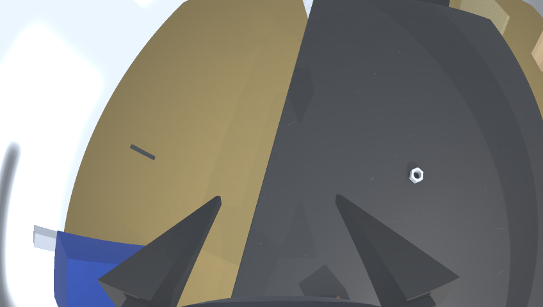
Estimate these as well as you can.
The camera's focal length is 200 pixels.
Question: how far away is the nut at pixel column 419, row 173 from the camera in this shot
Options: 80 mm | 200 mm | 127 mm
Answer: 200 mm

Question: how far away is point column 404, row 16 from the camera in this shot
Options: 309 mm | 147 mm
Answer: 309 mm

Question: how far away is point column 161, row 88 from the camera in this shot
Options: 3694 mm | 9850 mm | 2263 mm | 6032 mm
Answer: 2263 mm

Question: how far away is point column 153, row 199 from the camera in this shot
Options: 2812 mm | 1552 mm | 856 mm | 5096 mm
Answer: 1552 mm

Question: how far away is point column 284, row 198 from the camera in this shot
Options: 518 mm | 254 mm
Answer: 254 mm

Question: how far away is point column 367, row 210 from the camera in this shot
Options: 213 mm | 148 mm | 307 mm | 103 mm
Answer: 213 mm

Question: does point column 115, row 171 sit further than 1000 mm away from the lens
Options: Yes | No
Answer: Yes

